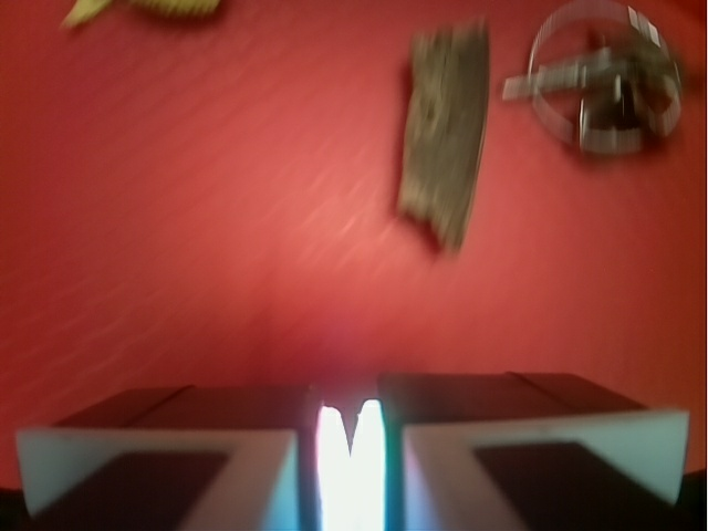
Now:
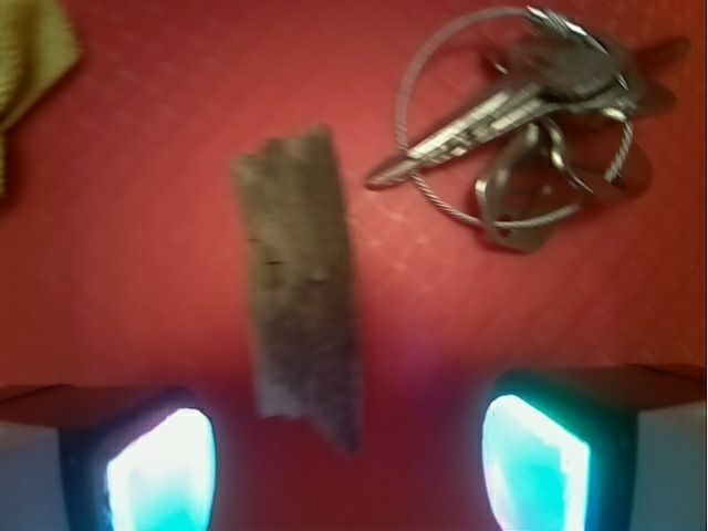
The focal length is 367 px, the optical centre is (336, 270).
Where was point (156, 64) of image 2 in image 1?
out of view
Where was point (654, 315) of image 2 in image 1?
[658, 265]
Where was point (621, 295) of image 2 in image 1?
[639, 244]
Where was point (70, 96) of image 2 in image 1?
out of view
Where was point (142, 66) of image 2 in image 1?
out of view
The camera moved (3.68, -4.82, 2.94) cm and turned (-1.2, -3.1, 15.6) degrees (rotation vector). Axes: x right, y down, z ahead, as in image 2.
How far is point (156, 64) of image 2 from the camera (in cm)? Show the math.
In image 1: out of view, so can't triangulate
Depth ≈ 9.5 cm
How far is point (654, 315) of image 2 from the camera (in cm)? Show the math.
In image 1: (658, 265)
Lens distortion: too large to triangulate
Depth ≈ 8.6 cm
